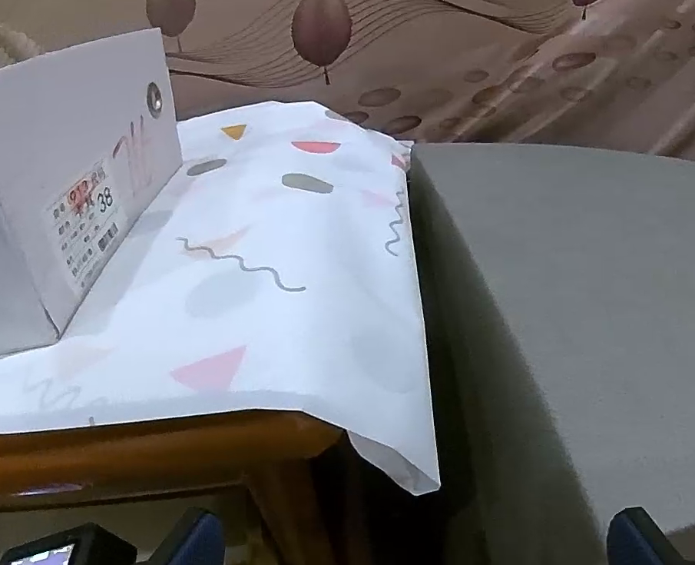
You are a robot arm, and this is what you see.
Tell me the distance from the viewpoint to the patterned cloth at (282,285). Answer in mm.
185 millimetres
What's the straight distance from the wooden desk at (36,462) over to the spot at pixel (551,30) in mm?
547 millimetres
Which is nearer in depth, the spot at pixel (627,141) or the wooden desk at (36,462)?
the wooden desk at (36,462)
